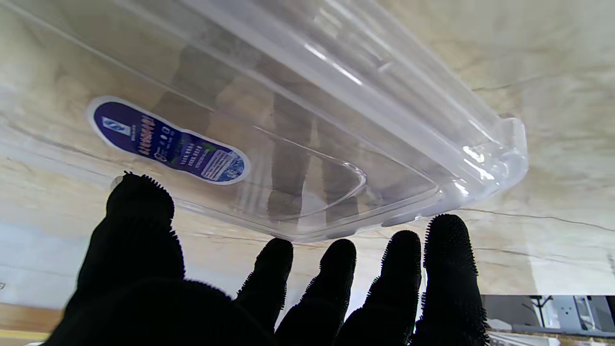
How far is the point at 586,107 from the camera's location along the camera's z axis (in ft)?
0.238

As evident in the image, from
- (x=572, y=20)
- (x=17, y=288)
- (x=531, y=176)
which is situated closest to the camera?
(x=572, y=20)

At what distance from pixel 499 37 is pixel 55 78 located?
0.134 meters

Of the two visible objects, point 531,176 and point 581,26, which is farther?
point 531,176

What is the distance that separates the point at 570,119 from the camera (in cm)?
7.7

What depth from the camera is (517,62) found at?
0.211 ft

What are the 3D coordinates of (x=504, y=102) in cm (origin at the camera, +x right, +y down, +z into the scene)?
(5.9, -2.3, 7.5)

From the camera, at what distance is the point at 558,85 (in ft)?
0.224

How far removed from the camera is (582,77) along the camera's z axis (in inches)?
2.56

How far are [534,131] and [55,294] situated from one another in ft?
1.948

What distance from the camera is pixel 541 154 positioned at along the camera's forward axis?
0.302ft

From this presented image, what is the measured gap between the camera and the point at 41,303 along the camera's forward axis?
1.281ft

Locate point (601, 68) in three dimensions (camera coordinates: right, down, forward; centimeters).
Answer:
(7.3, -2.8, 6.2)

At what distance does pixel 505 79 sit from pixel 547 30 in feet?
0.044

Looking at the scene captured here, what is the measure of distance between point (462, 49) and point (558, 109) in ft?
0.125

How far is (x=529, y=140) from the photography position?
86 millimetres

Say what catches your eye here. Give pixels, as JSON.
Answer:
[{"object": "blue sticker", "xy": [166, 141]}]

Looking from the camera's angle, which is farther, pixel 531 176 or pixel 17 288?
pixel 17 288
